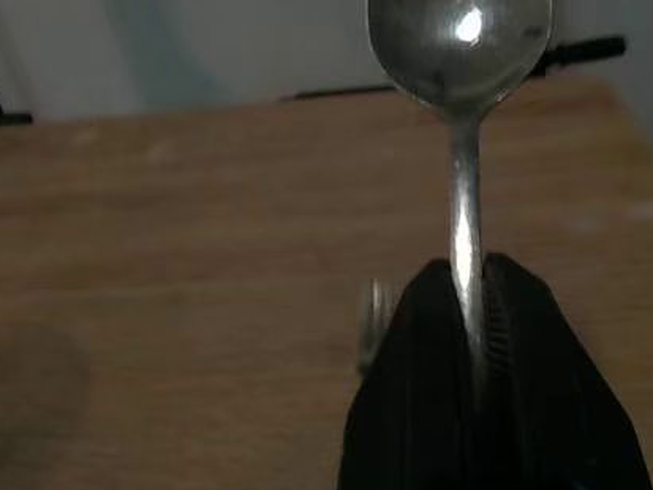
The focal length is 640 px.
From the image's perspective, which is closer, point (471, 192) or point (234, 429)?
point (471, 192)

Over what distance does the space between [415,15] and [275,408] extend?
7.84 inches

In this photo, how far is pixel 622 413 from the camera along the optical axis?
0.070 m

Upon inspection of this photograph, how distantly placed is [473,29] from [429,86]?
0.042 ft

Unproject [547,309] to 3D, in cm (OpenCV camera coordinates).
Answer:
(2.9, 0.8, 8.4)

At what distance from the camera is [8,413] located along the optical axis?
314 millimetres

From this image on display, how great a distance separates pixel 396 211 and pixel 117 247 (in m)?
0.183

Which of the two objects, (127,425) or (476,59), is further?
(127,425)

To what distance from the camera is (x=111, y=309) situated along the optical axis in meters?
0.370

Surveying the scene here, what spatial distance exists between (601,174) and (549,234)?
0.223 feet

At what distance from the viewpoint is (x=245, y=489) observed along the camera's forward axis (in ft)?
0.811

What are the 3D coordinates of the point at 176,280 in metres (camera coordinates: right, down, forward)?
(-0.085, 0.019, 0.380)

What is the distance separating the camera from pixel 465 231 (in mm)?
102

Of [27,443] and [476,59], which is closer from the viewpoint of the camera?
[476,59]

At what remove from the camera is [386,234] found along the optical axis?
364mm

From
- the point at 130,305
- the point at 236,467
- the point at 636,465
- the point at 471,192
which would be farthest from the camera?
the point at 130,305

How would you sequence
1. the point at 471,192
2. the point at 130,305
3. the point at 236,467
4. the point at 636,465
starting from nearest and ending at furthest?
the point at 636,465, the point at 471,192, the point at 236,467, the point at 130,305

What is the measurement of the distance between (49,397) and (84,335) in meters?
0.043

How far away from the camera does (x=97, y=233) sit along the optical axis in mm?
456

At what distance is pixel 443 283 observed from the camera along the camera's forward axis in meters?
0.093

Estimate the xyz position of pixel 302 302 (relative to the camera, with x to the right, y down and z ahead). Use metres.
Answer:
(-0.011, 0.029, 0.332)

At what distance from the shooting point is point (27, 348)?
355 mm

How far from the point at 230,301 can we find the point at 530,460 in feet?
0.963
